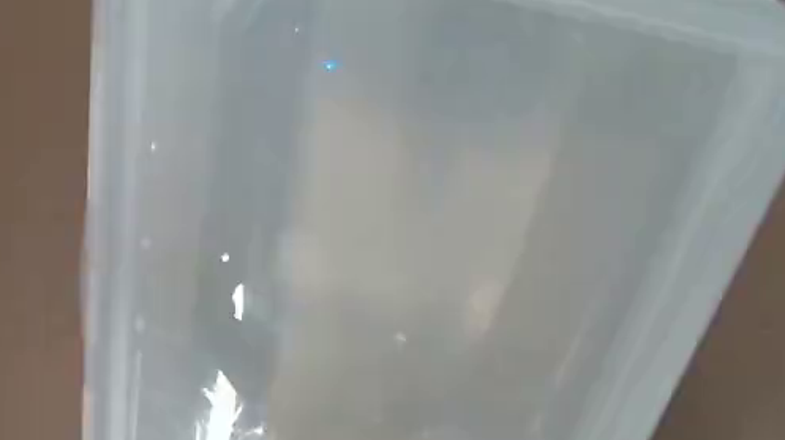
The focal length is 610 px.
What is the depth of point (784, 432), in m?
0.307
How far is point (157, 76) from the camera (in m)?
0.238
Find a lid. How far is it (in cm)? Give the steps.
Position in the image: (424, 237)
Opposite edges: (86, 251), (732, 274)
Apparent size = √((732 − 86)² + (274 − 251)²) = 646 px
Actual size ≈ 28.8 cm
Distance from the camera = focal length × actual size ÷ apparent size = 610 × 28.8 ÷ 646 = 27.2 cm
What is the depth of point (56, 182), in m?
0.267
